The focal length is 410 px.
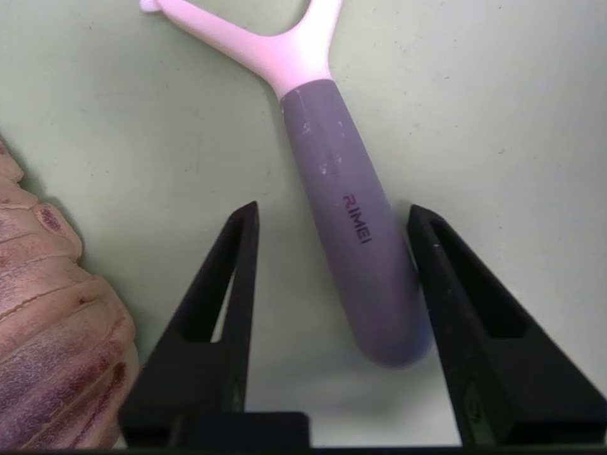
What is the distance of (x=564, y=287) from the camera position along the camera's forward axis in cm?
12.6

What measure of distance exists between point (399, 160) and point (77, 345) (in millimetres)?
109

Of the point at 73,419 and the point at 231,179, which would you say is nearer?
the point at 73,419

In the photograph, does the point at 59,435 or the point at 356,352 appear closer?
the point at 59,435

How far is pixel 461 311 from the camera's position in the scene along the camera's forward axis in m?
0.09

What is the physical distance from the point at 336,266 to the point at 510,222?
0.06 m

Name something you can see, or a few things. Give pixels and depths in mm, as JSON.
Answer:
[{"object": "peeler", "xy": [347, 215], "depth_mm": 115}]

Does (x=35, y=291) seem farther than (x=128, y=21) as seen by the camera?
No

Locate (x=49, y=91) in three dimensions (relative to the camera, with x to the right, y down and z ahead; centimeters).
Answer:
(-8.8, -4.7, 14.0)

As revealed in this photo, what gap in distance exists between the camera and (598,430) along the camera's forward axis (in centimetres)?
6.8

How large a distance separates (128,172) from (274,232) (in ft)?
0.18

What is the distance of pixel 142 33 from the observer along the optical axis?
13.5cm

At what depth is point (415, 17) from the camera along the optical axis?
12.6 centimetres

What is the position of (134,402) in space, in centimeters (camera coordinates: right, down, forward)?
(-3.0, 3.1, 7.2)

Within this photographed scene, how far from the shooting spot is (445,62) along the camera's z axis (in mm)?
126

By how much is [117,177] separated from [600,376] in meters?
0.17

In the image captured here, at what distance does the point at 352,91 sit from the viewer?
0.425 ft

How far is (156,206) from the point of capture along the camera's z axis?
0.452ft
